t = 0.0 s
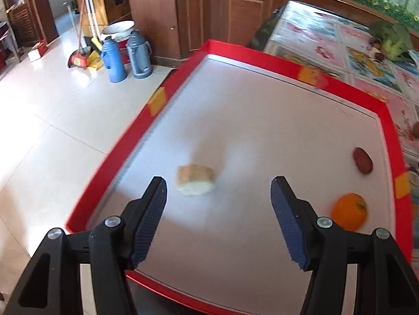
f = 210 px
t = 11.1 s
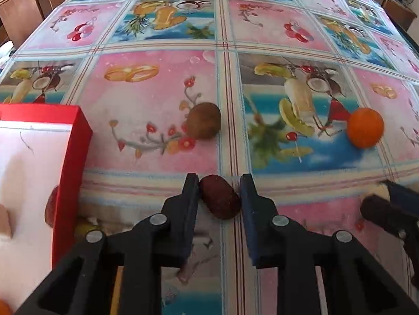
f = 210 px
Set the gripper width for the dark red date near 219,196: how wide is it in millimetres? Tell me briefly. 18 mm wide.
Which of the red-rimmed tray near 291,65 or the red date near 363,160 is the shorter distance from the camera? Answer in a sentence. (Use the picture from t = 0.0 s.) That would be the red date.
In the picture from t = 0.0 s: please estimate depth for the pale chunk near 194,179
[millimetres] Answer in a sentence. The pale chunk near 194,179 sits about 145 mm away.
